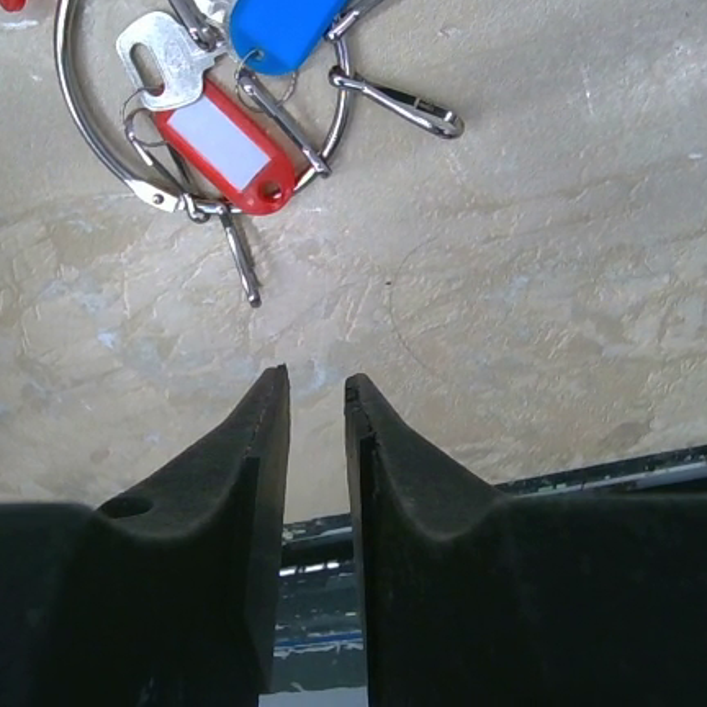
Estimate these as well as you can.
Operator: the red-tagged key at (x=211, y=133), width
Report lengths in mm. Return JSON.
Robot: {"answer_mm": 21}
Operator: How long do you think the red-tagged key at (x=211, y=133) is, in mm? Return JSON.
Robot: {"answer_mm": 39}
